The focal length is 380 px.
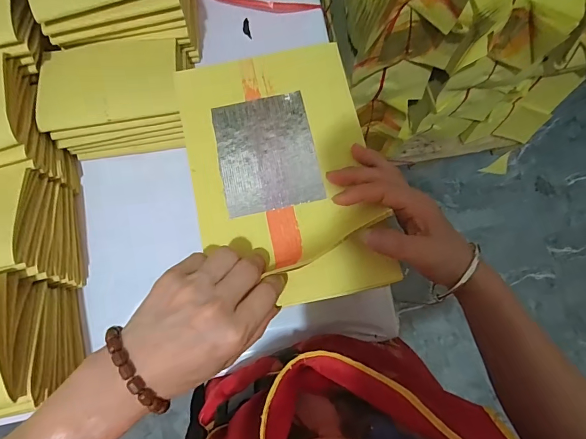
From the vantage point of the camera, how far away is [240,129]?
0.338 meters

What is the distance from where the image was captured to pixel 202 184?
32.9 centimetres

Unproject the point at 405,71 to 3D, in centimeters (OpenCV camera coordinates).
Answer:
(28.1, -37.1, 93.6)

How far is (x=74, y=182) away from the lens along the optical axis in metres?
0.478

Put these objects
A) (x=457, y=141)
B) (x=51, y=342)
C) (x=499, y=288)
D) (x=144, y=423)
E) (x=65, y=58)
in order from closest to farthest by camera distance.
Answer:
(x=499, y=288), (x=51, y=342), (x=65, y=58), (x=144, y=423), (x=457, y=141)

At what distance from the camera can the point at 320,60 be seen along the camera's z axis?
13.64 inches

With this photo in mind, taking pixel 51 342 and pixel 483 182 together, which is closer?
pixel 51 342

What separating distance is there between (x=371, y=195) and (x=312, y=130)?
8.6 centimetres

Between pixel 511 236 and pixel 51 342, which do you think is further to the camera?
pixel 511 236

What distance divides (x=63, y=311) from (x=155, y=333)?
0.866 feet

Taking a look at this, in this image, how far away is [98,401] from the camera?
0.224 meters

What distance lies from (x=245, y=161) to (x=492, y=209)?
53.60 inches

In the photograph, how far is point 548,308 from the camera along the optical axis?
1389 millimetres

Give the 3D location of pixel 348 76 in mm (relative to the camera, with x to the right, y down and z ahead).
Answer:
(125, -320, 835)

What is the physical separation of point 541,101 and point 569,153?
469mm

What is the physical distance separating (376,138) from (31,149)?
102.8cm

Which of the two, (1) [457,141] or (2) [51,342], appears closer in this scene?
(2) [51,342]

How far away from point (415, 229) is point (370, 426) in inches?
5.64

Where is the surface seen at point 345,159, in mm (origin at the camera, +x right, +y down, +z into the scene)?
(46, -52, 324)

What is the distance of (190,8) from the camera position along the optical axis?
0.520 meters

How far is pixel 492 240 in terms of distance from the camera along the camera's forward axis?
147.4 centimetres

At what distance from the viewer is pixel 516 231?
1.422 meters

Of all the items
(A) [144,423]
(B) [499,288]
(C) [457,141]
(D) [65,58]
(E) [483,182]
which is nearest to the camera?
(B) [499,288]
